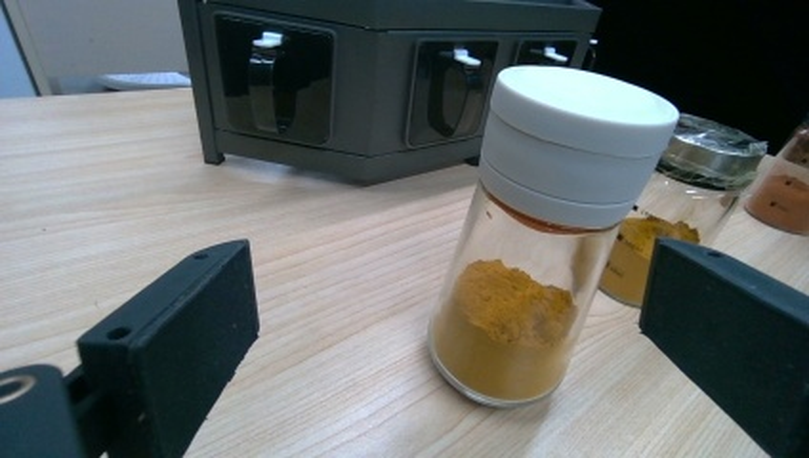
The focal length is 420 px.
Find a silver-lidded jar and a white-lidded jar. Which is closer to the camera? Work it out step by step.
Silver-lidded jar: pixel (684, 191), depth ≈ 24.4 cm
White-lidded jar: pixel (533, 237), depth ≈ 16.0 cm
Comparison: 16.0 < 24.4
Answer: white-lidded jar
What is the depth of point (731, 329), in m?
0.07
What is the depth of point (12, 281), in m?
0.23
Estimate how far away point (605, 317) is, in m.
0.27
